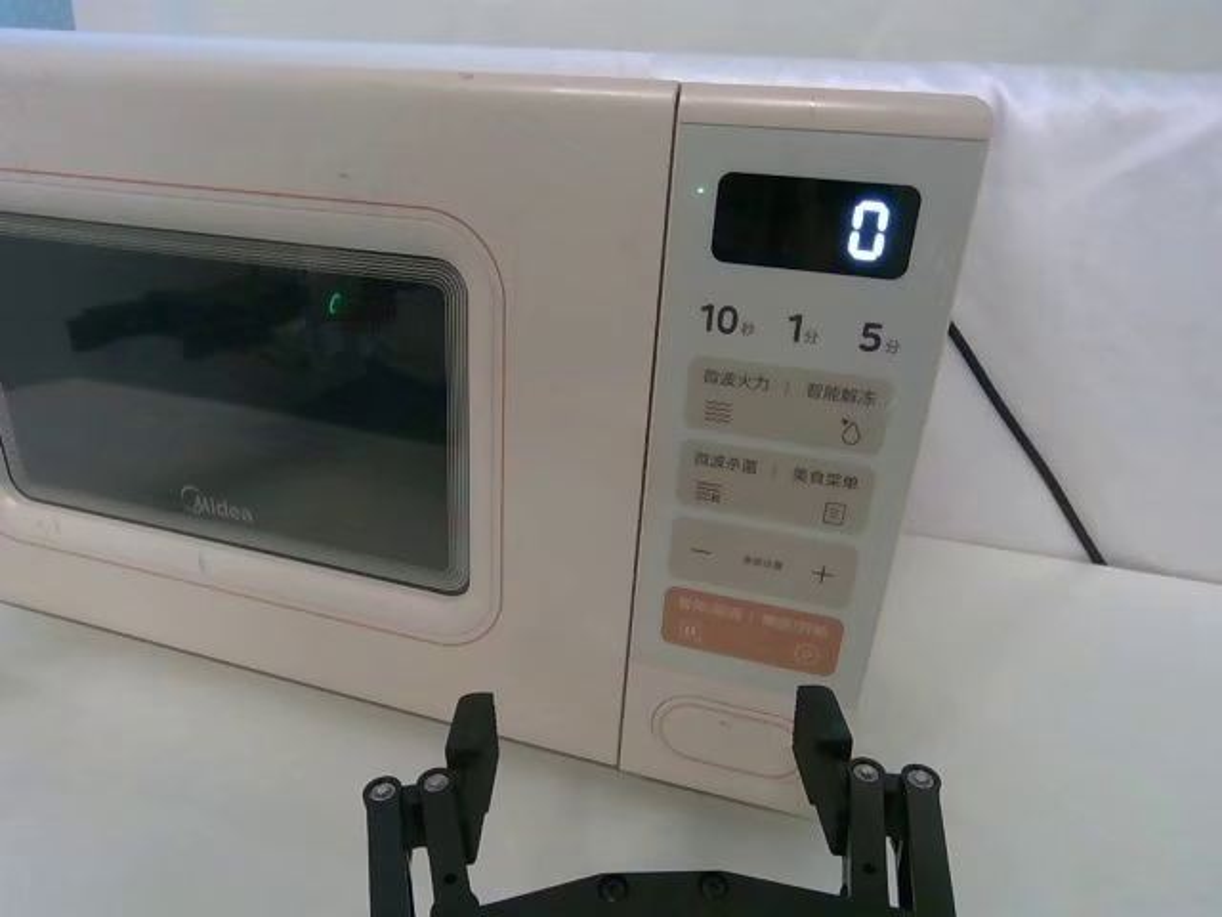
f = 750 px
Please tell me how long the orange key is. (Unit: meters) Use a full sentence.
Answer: Based on the photo, the length of the orange key is estimated at 0.058 m.
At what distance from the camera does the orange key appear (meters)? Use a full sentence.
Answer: The distance from the camera to the orange key is 0.250 m.
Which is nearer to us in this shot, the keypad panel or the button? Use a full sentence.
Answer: Between the keypad panel and the button, the one closer to the camera is the keypad panel.
